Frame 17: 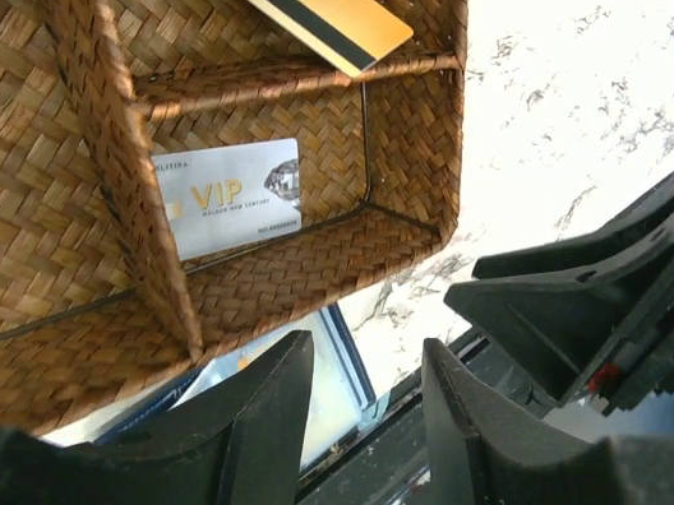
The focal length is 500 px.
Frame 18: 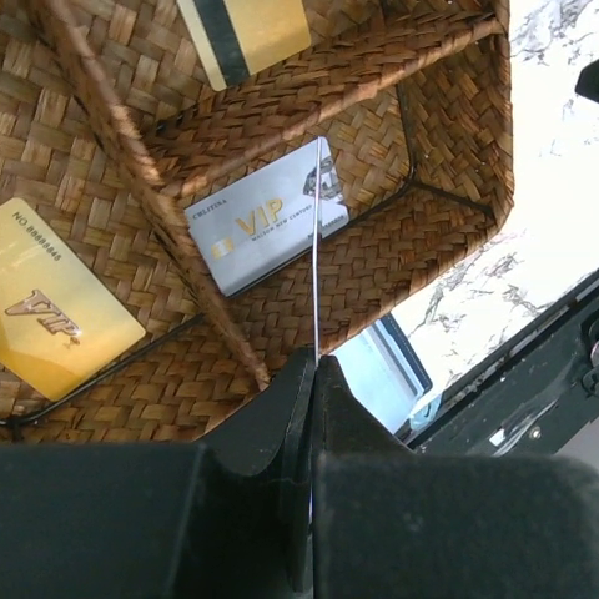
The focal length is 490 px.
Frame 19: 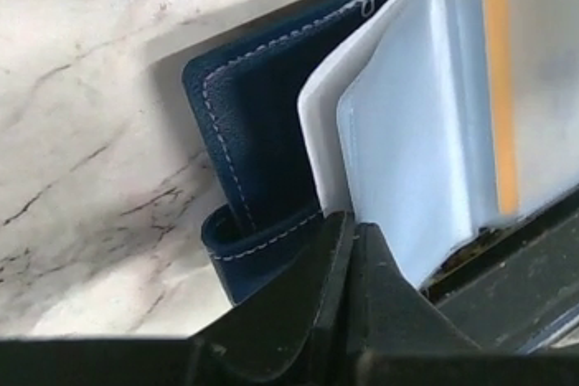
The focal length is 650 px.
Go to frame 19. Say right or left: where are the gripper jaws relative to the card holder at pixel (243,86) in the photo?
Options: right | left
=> right
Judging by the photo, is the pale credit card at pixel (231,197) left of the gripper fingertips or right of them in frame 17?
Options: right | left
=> left
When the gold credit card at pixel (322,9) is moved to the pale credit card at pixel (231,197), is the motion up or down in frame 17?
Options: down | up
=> down
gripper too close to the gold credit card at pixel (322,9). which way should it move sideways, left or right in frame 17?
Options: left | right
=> right
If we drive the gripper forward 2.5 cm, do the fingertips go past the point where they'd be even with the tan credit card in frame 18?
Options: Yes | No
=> No
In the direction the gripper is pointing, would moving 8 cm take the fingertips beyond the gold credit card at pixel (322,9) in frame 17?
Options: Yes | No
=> No
